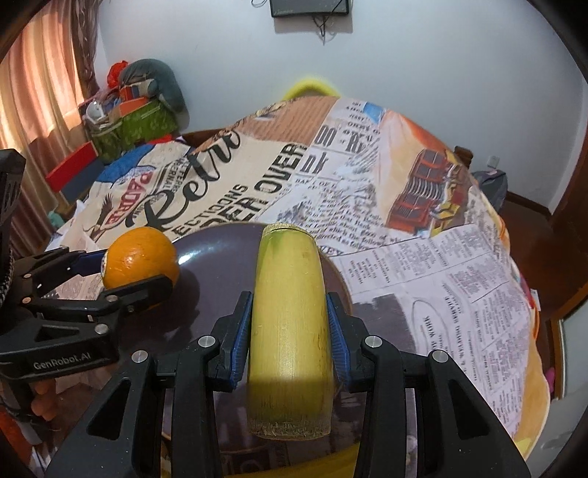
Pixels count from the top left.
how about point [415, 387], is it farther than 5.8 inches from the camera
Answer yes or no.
no
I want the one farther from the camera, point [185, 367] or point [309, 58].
point [309, 58]
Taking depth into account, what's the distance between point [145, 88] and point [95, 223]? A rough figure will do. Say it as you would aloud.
fifty-three inches
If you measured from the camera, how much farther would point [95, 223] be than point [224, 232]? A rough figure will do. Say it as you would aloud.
three inches
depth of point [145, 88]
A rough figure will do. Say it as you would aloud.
thirty-nine inches
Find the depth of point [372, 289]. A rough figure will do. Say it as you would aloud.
seven inches
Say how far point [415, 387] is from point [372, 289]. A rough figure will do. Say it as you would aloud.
five inches
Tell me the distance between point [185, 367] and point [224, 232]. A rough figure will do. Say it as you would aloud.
six inches
